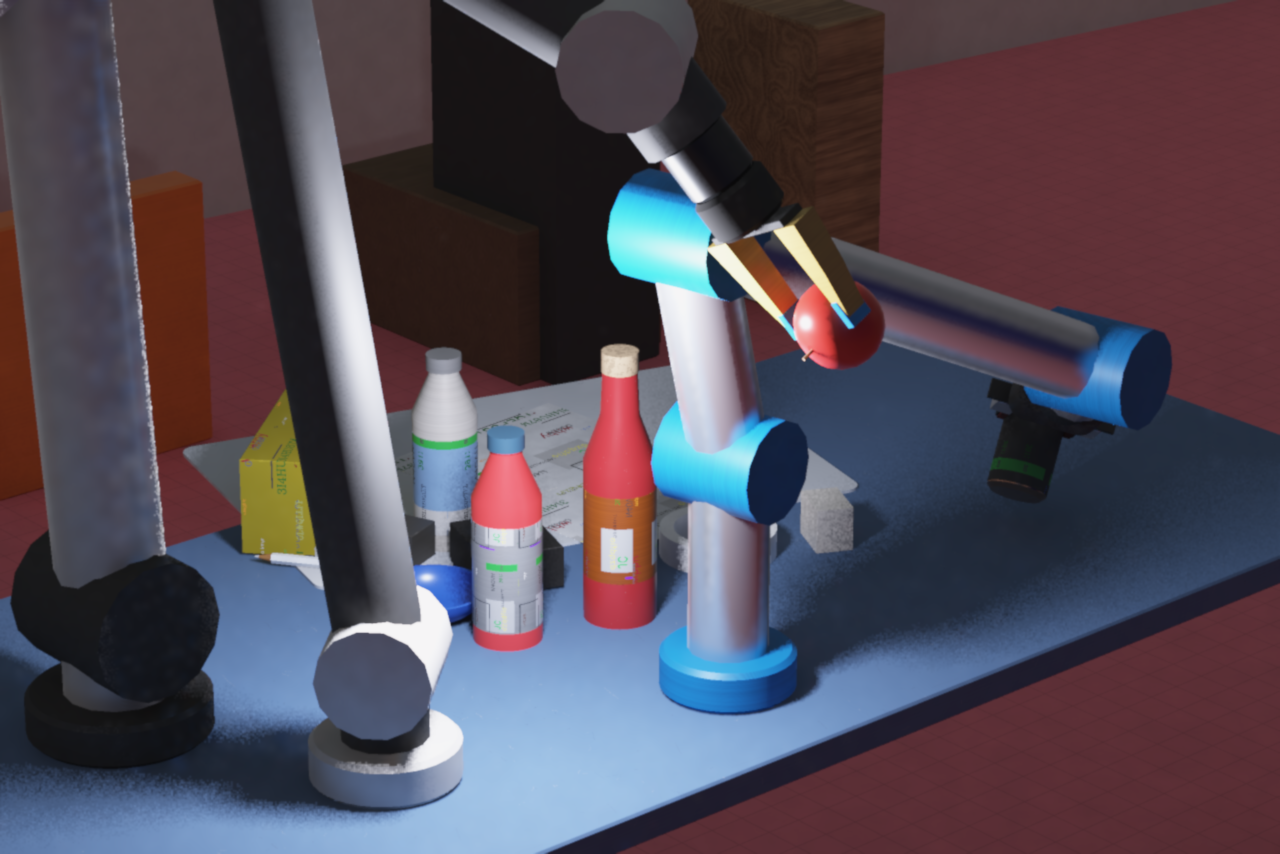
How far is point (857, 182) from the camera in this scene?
20.952 ft

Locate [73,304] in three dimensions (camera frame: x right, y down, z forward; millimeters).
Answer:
(-409, -88, 2785)

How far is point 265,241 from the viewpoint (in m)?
2.721

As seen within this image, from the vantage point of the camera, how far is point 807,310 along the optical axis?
2.705 metres

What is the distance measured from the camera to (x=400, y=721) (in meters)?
2.822

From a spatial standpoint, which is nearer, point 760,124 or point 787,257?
point 787,257

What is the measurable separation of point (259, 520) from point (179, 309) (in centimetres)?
259.2

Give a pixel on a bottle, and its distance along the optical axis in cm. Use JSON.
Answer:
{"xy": [619, 503], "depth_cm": 310.0}

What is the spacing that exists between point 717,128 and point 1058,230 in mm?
4271

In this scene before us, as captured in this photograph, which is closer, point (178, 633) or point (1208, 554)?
point (178, 633)

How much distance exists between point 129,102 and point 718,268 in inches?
160.59

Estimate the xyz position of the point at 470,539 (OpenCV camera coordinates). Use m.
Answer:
(-0.141, 0.094, 3.214)

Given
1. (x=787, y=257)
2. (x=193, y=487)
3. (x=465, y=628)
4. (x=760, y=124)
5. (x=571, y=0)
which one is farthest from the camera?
(x=760, y=124)

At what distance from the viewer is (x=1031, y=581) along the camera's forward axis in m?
3.234

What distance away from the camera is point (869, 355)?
2715 millimetres

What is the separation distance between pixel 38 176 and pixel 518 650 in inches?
23.71

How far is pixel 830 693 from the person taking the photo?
9.942ft

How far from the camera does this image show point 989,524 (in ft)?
10.981
